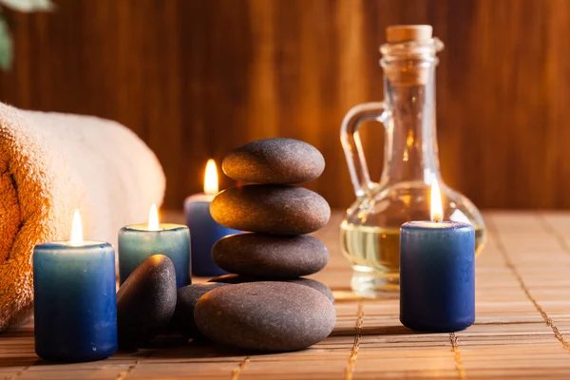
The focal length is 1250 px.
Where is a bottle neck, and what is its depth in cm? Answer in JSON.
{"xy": [410, 131], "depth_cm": 75.2}
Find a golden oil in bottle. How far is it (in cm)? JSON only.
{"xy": [378, 257], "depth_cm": 73.3}
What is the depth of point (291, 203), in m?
0.664
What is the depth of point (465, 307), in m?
0.637
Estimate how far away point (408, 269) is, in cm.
64.0
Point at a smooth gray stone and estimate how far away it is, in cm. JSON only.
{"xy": [266, 315], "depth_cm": 59.5}
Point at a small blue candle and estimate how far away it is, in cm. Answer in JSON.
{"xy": [75, 299], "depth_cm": 58.8}
